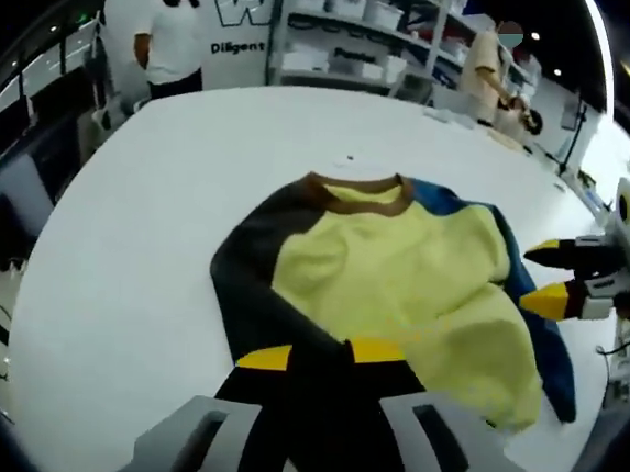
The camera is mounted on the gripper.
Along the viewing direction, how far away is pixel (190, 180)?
It's about 253 mm away.

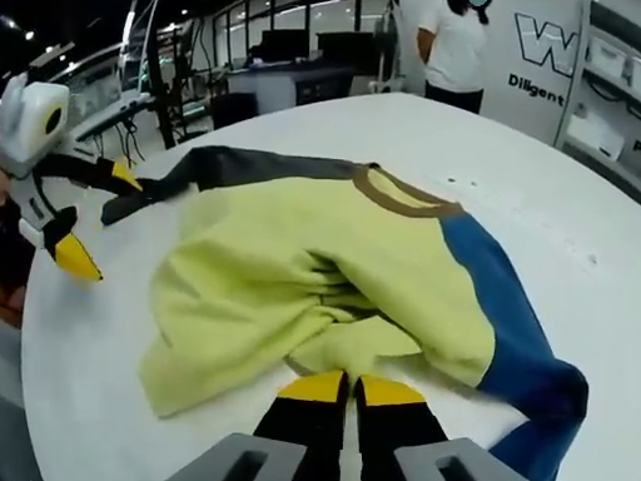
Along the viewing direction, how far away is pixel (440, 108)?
It's about 695 mm away.

